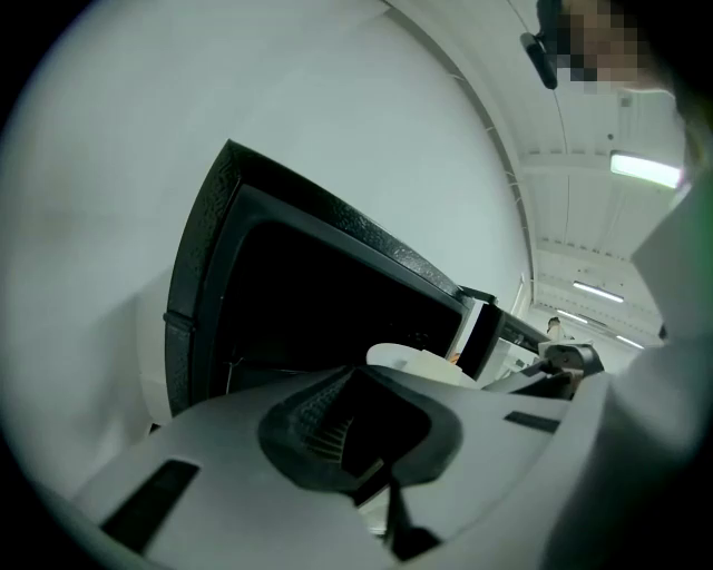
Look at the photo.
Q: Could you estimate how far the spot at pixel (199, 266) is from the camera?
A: Maybe 7.3 centimetres.
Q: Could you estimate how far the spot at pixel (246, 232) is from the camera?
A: Maybe 8.2 centimetres.
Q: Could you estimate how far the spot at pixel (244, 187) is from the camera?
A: Maybe 7.4 centimetres.
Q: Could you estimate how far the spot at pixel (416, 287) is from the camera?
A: Maybe 16.2 centimetres.
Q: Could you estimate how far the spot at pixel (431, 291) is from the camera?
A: Maybe 17.8 centimetres.
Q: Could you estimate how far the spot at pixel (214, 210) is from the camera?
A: Maybe 7.0 centimetres.
